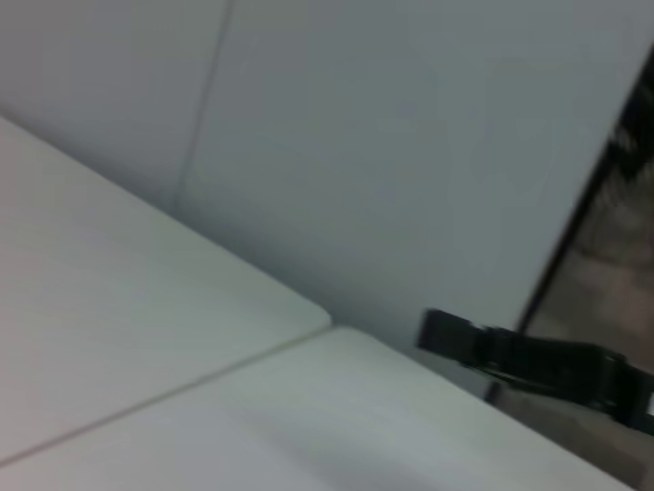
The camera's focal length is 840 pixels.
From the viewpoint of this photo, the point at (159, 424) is 533 millimeters away.
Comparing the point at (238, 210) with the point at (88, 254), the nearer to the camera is the point at (88, 254).
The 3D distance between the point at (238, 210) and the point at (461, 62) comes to 275 millimeters.
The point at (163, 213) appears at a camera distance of 927 millimeters.
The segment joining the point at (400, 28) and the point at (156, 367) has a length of 390 millimeters.
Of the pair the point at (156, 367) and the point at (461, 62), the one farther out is the point at (461, 62).
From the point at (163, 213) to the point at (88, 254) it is 206 millimeters.
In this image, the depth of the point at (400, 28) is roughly 781 millimeters.
